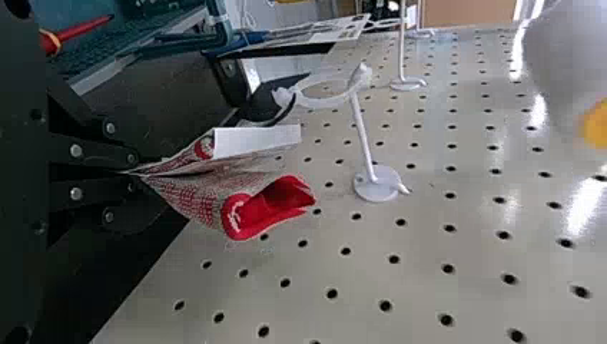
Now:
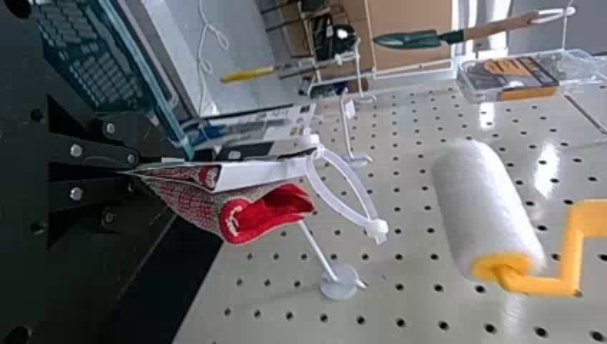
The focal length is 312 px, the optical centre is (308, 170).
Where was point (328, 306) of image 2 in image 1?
[363, 206]
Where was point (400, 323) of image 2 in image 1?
[449, 228]
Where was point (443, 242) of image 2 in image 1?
[506, 159]
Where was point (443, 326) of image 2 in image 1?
[502, 235]
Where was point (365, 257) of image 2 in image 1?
[411, 166]
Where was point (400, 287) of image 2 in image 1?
[450, 196]
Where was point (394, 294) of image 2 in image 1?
[443, 202]
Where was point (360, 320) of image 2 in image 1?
[400, 222]
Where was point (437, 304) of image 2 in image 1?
[496, 214]
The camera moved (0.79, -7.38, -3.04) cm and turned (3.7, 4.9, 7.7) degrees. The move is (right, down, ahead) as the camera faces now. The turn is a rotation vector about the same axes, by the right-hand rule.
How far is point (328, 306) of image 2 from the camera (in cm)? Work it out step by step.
Match in image 1: (363, 206)
Lens distortion: small
Without the rotation = (363, 206) rotated by (-3.7, -4.9, -7.7) degrees = (342, 220)
Disparity in y = 220 - 306 = -86 px
Pixels from centre = 220 - 170 = 50 px
Depth = (focal length * move down - pixels from centre * move ahead) / disparity = (312 * (-7.38) - 50 * (-3.04)) / (-86) = (-2302.56 - (-152)) / (-86) = -2150.56 / (-86) = 25.0 cm
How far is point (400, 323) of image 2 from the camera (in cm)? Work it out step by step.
Match in image 1: (449, 228)
Lens distortion: small
Without the rotation = (449, 228) rotated by (-3.7, -4.9, -7.7) degrees = (427, 229)
Disparity in y = 229 - 323 = -94 px
Pixels from centre = 229 - 170 = 59 px
Depth = (focal length * move down - pixels from centre * move ahead) / disparity = (312 * (-7.38) - 59 * (-3.04)) / (-94) = (-2302.56 - (-179.36)) / (-94) = -2123.2 / (-94) = 22.6 cm
